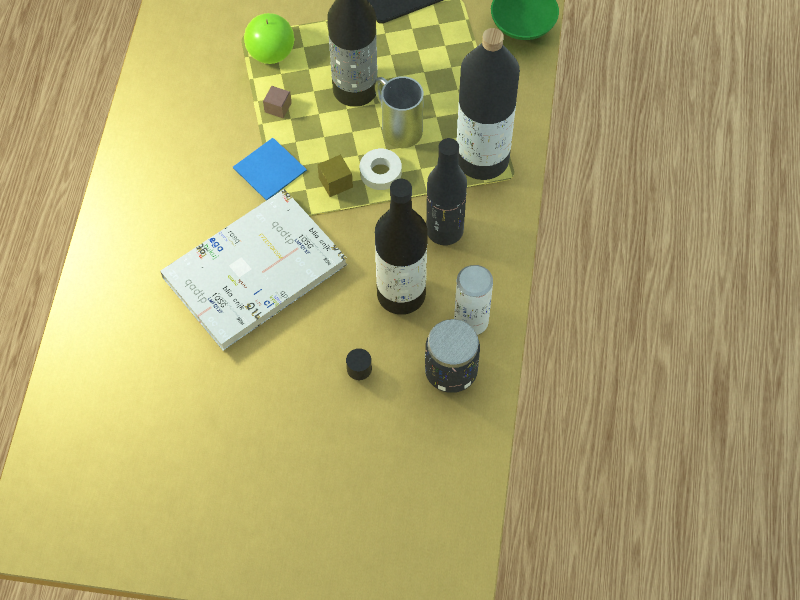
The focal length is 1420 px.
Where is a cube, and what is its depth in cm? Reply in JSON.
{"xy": [277, 101], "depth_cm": 233.6}
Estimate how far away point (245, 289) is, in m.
2.183
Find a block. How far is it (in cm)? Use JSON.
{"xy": [335, 175], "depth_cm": 225.8}
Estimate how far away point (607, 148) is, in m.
3.201
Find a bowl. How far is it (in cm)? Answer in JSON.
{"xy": [525, 17], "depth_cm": 245.8}
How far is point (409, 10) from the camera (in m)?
2.458
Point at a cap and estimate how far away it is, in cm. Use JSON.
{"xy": [359, 364], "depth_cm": 211.5}
